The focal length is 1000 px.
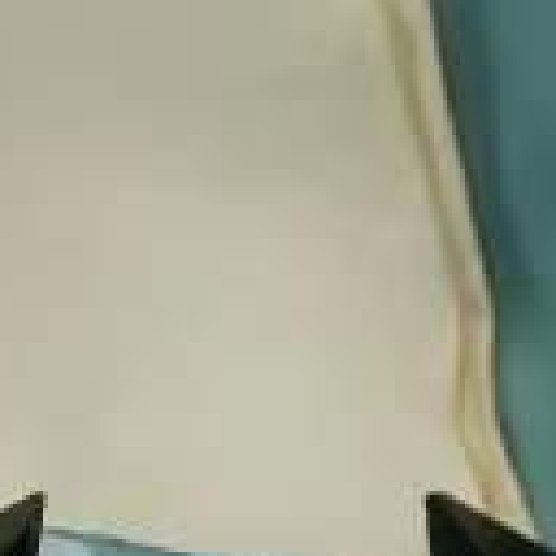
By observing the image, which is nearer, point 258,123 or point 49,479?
point 258,123

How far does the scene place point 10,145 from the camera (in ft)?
0.796

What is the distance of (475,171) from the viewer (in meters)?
0.184

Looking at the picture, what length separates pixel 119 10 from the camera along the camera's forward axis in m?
0.210

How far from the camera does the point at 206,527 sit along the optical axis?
0.860 feet

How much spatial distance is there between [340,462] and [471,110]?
89 millimetres

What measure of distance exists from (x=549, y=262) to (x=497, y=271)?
0.010 metres

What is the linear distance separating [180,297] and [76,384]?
0.052 m

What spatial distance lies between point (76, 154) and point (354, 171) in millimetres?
72

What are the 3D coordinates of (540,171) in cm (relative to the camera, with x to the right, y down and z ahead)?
(4.6, -1.9, 17.8)

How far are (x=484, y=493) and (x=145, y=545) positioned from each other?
0.361 ft

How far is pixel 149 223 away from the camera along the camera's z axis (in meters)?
0.230

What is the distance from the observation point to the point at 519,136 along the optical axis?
17.8 centimetres

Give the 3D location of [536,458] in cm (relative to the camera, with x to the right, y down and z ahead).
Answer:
(5.2, 3.6, 20.2)

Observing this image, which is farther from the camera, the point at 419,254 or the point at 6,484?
the point at 6,484

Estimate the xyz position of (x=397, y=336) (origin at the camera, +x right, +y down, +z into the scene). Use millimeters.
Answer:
(25, 12, 207)

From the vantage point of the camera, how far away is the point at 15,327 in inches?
10.62

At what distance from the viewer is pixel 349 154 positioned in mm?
196

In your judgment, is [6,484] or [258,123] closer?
[258,123]

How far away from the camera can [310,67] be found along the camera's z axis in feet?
0.631

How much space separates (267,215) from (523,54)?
2.51 inches
